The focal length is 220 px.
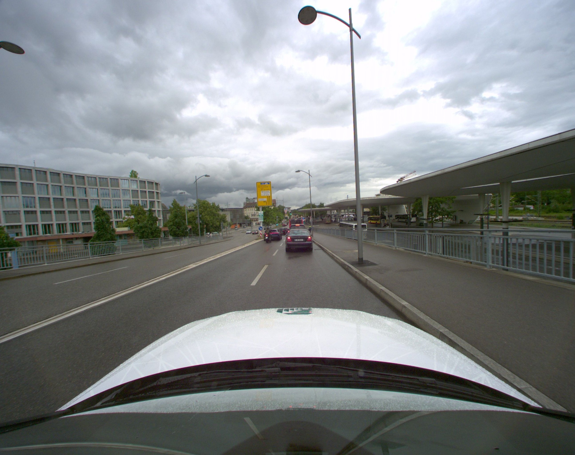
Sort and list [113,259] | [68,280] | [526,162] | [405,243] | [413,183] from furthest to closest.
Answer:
[413,183]
[113,259]
[526,162]
[405,243]
[68,280]

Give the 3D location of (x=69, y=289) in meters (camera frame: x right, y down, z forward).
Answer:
(-6.15, 1.72, 5.96)

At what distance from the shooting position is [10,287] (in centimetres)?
659

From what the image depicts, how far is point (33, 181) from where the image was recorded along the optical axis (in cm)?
5754

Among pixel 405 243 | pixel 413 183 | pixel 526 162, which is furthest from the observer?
pixel 413 183

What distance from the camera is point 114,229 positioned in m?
17.1

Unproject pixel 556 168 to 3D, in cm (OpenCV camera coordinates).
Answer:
(1278, -277, 1038)

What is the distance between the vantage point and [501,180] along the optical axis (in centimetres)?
1390

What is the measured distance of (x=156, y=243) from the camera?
2207cm

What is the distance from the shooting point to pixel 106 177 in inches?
2848

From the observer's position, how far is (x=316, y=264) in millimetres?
8453

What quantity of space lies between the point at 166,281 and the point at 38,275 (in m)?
7.14

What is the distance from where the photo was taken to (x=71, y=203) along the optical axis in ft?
213

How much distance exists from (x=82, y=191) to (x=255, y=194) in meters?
69.8

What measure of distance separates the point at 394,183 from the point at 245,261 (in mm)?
17666

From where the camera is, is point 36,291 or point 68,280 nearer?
point 36,291

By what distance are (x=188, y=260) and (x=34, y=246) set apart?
7831 mm

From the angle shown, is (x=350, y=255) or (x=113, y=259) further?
(x=113, y=259)

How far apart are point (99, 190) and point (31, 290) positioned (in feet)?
284

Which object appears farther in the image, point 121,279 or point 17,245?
point 17,245

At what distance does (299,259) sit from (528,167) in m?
12.3

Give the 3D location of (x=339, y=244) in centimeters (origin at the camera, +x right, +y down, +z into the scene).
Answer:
(325, 124, 1458)

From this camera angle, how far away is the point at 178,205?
62.6m
